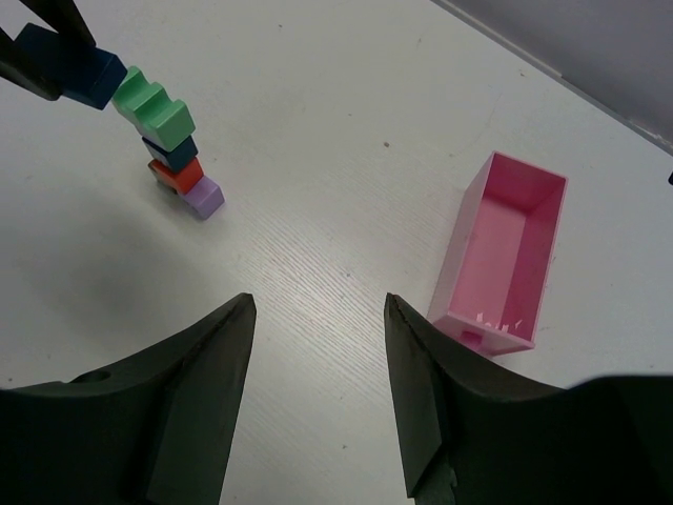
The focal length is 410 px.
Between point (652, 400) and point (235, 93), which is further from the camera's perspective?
point (235, 93)

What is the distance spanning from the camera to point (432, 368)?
0.083 m

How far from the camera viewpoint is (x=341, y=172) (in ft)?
1.461

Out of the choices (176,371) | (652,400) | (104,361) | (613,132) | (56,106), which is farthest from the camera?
(613,132)

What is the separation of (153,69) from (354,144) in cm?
25.1

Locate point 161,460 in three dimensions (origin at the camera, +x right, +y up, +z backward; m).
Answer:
(-0.031, -0.036, -0.072)

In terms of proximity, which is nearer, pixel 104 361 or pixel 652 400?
pixel 652 400

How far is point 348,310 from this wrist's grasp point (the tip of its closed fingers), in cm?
25.0

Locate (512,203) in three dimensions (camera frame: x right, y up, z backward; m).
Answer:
(0.187, 0.059, -0.437)

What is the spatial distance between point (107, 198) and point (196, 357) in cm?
39.5

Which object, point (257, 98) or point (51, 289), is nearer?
point (51, 289)

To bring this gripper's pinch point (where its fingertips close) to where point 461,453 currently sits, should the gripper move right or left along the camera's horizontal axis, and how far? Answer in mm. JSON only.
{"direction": "right", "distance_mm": 26}

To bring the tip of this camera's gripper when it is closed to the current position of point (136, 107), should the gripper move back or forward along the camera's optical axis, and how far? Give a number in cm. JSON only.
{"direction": "forward", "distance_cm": 14.9}

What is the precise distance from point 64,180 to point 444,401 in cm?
47.3

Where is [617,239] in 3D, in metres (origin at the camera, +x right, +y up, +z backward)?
(0.304, 0.021, -0.441)

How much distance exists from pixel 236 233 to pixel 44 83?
8.52 inches

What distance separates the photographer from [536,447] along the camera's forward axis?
1.80 inches

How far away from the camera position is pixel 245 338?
13.6 centimetres

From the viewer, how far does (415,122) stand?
1.550ft

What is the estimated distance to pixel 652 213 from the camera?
1.491ft

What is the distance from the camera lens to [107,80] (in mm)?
228

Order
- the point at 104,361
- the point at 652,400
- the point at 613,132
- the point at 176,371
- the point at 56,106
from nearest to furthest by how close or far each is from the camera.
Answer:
1. the point at 652,400
2. the point at 176,371
3. the point at 104,361
4. the point at 56,106
5. the point at 613,132

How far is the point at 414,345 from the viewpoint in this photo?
0.320ft

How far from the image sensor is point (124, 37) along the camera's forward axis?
1.594 feet

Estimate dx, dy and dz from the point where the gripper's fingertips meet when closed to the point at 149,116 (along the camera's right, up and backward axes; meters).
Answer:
(-0.133, 0.123, -0.156)

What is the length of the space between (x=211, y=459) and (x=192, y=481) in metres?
0.013

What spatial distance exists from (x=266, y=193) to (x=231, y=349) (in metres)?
0.330
